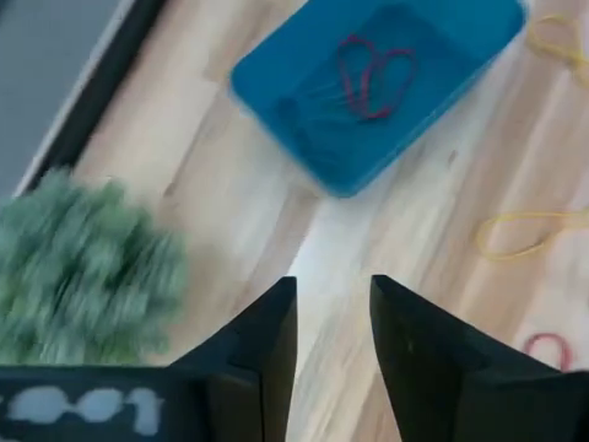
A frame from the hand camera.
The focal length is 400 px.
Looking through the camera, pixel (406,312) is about 3.2 inches away.
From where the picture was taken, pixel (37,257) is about 8.4 inches away.
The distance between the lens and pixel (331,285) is 12.5 inches.
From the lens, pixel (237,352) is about 2.5 inches away.
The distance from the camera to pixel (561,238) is 11.6 inches.
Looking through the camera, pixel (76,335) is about 8.3 inches away.
